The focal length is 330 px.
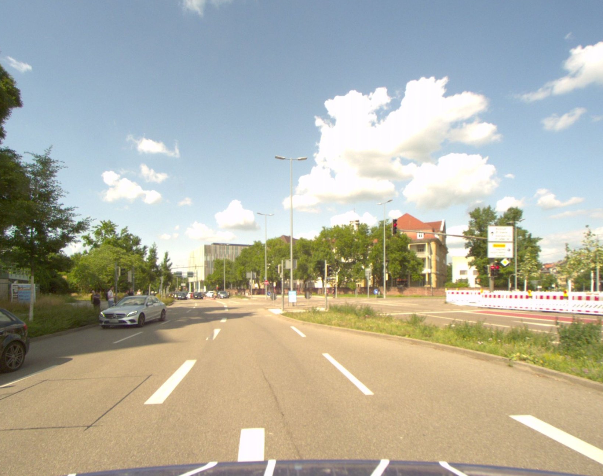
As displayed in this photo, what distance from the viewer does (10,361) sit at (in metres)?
6.00

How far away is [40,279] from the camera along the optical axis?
41.5 m

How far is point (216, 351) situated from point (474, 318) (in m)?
13.6

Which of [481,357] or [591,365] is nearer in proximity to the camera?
[591,365]

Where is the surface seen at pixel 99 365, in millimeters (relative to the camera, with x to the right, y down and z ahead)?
(-4818, 2995, 7169)

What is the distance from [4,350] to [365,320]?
12.1 meters

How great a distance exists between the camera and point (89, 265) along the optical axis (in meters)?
43.0

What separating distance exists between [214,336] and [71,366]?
16.3 feet

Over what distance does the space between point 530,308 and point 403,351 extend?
17.8 meters

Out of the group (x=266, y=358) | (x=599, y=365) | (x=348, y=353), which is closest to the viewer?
(x=599, y=365)

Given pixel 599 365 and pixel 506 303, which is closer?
pixel 599 365

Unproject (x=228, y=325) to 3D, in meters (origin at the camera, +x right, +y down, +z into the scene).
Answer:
(-3.47, 4.14, 15.15)

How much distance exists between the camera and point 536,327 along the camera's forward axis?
44.7 ft

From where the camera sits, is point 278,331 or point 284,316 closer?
point 278,331

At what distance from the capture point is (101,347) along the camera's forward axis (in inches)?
376

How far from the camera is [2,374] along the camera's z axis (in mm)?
5737

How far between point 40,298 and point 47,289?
21.5 meters

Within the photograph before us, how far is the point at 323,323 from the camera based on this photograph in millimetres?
13401

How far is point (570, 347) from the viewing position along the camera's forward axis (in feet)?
22.9

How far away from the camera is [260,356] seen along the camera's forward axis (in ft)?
25.7

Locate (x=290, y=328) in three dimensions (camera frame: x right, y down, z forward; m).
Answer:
(-0.46, 3.72, 13.23)

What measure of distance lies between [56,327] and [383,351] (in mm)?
12127

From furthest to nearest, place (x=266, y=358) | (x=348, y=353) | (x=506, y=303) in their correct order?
(x=506, y=303), (x=348, y=353), (x=266, y=358)
